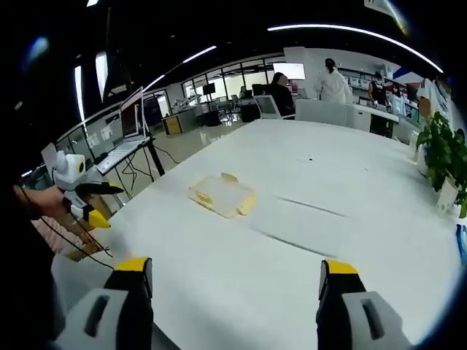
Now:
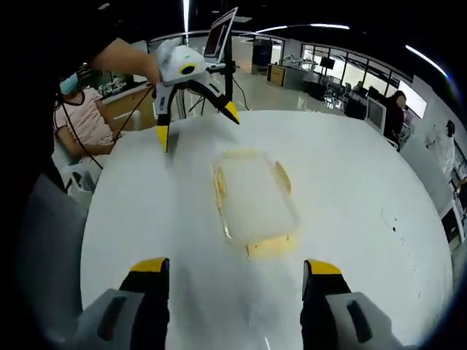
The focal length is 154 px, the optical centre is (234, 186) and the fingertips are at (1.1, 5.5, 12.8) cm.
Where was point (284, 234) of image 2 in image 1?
[250, 196]
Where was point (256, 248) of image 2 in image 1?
[242, 207]
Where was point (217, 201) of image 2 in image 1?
[207, 207]
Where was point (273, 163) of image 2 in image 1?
[219, 176]
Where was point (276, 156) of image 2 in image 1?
[218, 172]
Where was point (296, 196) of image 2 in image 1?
[243, 180]
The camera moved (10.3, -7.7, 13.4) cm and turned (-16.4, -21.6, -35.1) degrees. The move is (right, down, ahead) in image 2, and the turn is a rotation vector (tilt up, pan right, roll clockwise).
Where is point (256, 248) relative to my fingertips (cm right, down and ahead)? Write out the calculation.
Match in image 1: (242, 207)
Lens distortion: small
Without the rotation = (242, 207) rotated by (16.4, 21.6, 35.1) degrees = (299, 184)
Shift in y = 184 − 248 = -64 px
Pixels from centre = 184 − 186 = -2 px
Depth = (focal length × move down − pixels from centre × move ahead) ÷ shift = (154 × (-7.7) − (-2) × 13.4) ÷ (-64) = (-1185.8 − (-26.8)) ÷ (-64) = -1159 ÷ (-64) = 18.1 cm
Right of the camera ≈ 2.7 cm
Down from the camera ≈ 7.7 cm
From the fingertips = (right, down, depth) − fingertips = (2.7, 7.7, 18.1) − (1.1, 5.5, 12.8) = (1.6, 2.2, 5.3) cm
Is that point where the fingertips would close? no
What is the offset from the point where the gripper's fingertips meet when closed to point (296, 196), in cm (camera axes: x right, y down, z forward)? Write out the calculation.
Match in image 1: (243, 180)
Lens distortion: small
Without the rotation = (243, 180) rotated by (16.4, 21.6, 35.1) degrees = (321, 160)
Shift in y = 160 − 196 = -36 px
Pixels from centre = 160 − 186 = -26 px
Depth = (focal length × move down − pixels from centre × move ahead) ÷ shift = (154 × (-7.7) − (-26) × 13.4) ÷ (-36) = (-1185.8 − (-348.4)) ÷ (-36) = -837.4 ÷ (-36) = 23.3 cm
Right of the camera ≈ 9.9 cm
Down from the camera ≈ 1.6 cm
From the fingertips = (right, down, depth) − fingertips = (9.9, 1.6, 23.3) − (1.1, 5.5, 12.8) = (8.8, -3.9, 10.5) cm
Is that point where the fingertips would close? no
